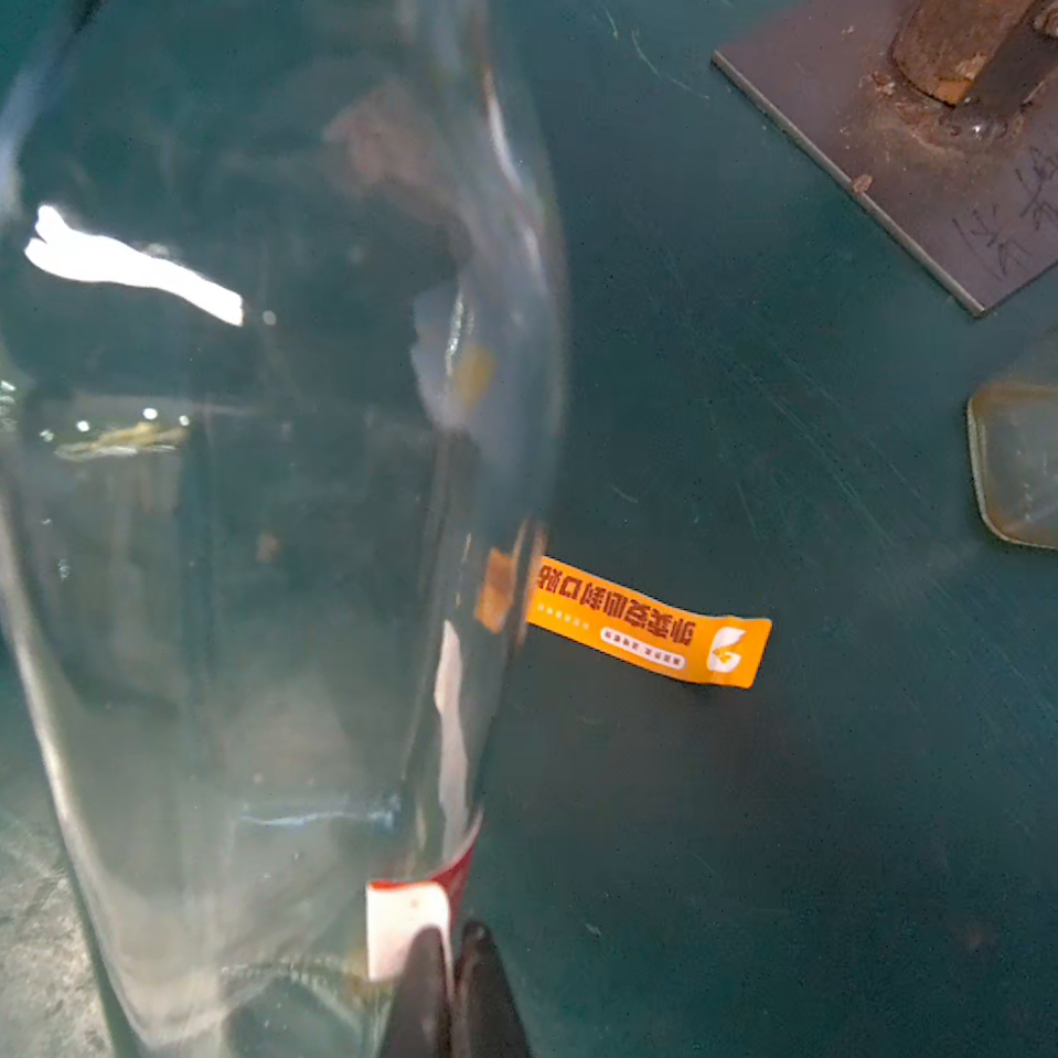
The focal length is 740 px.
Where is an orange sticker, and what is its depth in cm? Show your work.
Position in the image: (674, 642)
Edge pixels: (532, 596), (759, 659)
Apparent size = sqrt((759 - 532)**2 + (659 - 596)**2) = 236 px
True size ~ 6.9 cm
Distance = focal length * true size / apparent size = 740 * 6.9 / 236 = 21.6 cm
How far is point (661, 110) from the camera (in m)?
0.304
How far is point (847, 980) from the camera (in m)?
0.202
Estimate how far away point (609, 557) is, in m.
0.244
